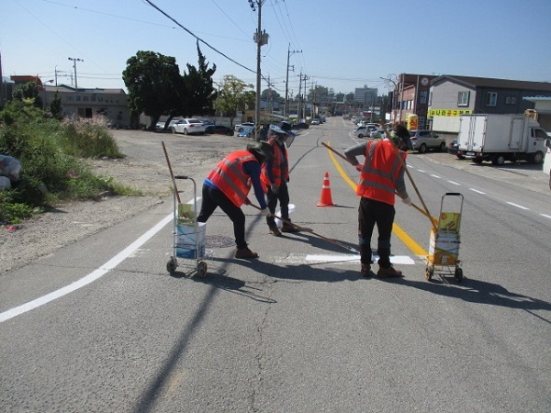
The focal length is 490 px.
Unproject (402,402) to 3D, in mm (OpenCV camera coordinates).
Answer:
(829, 1278, 3178)

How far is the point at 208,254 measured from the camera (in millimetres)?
6031

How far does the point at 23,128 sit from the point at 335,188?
335 inches

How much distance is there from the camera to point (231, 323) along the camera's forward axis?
434 centimetres

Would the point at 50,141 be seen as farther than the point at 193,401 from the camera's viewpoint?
Yes

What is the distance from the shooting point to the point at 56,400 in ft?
10.3

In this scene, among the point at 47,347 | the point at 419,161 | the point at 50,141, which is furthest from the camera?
the point at 419,161

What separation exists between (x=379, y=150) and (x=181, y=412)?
3625 mm

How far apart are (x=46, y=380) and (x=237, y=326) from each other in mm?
1557

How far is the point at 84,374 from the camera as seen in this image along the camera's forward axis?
3.45m

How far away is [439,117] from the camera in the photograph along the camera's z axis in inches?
2074

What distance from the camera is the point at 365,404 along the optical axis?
315 cm

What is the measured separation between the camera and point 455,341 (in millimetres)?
4078

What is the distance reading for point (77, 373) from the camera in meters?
3.46

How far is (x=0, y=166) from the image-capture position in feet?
30.1

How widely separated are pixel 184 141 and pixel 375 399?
35.6 meters

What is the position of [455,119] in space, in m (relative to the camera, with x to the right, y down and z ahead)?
(18.40, -8.90, 49.97)

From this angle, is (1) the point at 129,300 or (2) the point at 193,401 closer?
(2) the point at 193,401

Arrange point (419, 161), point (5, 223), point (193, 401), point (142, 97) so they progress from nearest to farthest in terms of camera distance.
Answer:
point (193, 401) → point (5, 223) → point (419, 161) → point (142, 97)

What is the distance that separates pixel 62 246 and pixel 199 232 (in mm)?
2568

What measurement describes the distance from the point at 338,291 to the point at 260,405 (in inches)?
90.8

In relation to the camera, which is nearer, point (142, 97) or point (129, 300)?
point (129, 300)

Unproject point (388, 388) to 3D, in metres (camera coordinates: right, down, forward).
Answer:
(0.78, 1.25, 3.34)
